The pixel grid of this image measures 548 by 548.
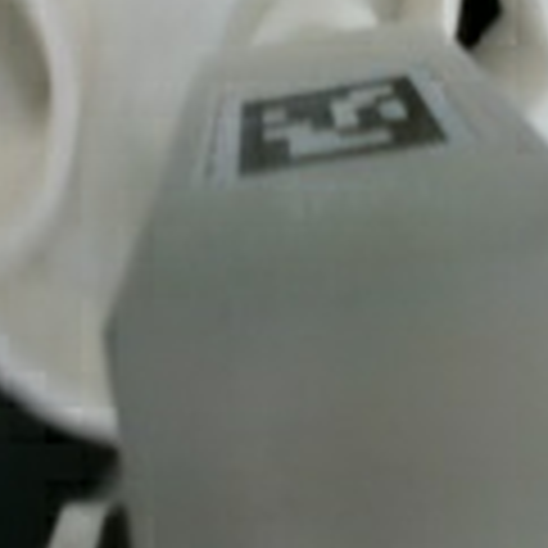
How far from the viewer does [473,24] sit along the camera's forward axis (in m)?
0.147

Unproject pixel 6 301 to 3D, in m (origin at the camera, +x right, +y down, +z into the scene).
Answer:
(-0.047, 0.003, 0.130)

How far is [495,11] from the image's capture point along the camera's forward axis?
0.145 metres

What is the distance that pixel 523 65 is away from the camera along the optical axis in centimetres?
13.5

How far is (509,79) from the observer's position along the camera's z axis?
13.7 centimetres

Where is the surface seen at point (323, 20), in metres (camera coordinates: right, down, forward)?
(0.009, -0.025, 0.125)

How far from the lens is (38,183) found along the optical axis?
0.130m

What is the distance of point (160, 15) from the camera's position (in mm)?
138

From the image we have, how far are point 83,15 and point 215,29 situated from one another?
0.081 feet

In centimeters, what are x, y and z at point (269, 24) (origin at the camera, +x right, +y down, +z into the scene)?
(-0.1, -2.6, 12.9)

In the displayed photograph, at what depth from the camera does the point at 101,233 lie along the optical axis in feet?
0.477

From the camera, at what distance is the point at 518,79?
0.134 m

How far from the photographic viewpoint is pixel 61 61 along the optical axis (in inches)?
4.77
